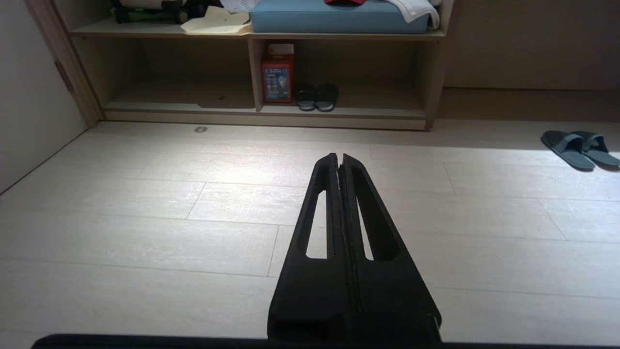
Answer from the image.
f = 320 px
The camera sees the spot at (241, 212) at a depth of one hundred eight centimetres.
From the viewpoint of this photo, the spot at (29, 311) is eighty centimetres away.
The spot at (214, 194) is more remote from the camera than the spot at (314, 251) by twenty-six centimetres.
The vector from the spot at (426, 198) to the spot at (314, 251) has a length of forty-eight centimetres.
